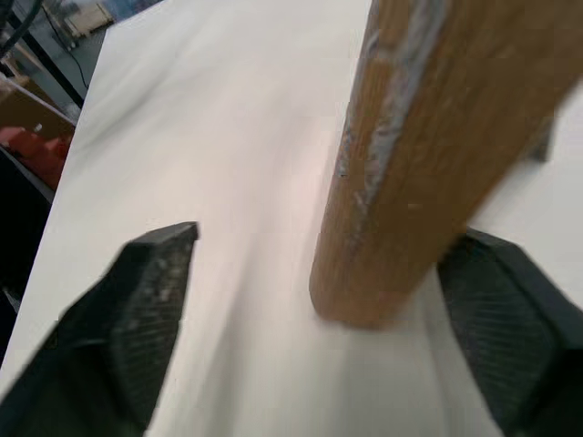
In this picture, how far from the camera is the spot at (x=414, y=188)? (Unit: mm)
69
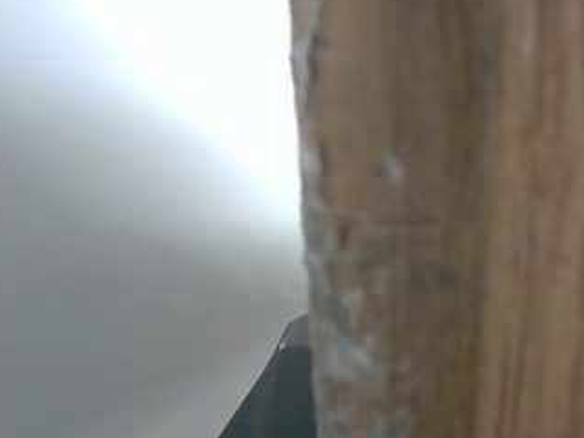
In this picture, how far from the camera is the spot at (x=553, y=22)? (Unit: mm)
39
